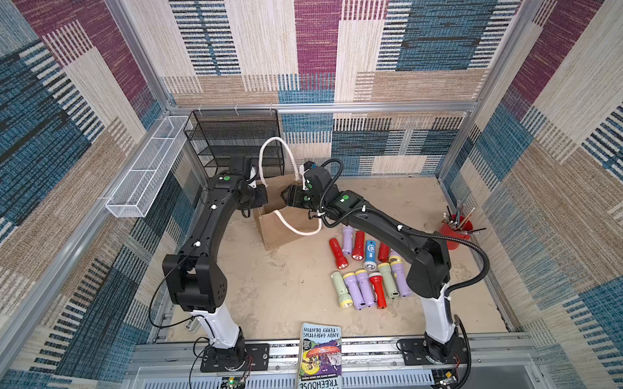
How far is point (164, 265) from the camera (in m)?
0.457
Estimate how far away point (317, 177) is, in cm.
62.3
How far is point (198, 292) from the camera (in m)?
0.484
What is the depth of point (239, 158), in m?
0.673
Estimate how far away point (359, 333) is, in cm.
79.5
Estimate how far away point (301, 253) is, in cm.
97.9
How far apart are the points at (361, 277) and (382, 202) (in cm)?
40.0
